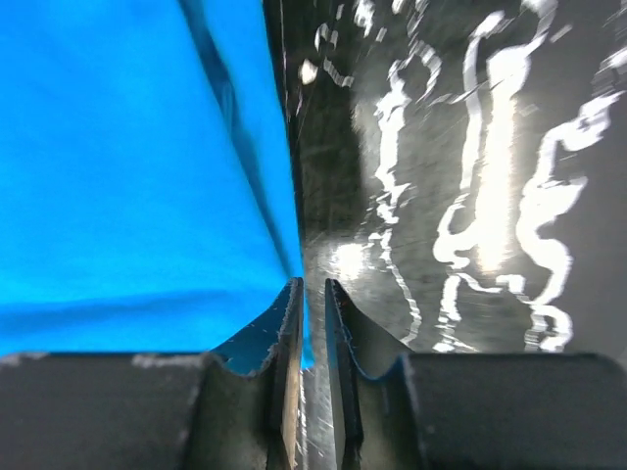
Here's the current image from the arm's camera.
(1) Looking at the image, how far left or right of the fingertips is the blue cloth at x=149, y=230? Give it in centimetres. Positive means right.
Solution: -6.9
(2) How far away from the viewer does the blue cloth sit? Give it in centimetres.
Solution: 16.2
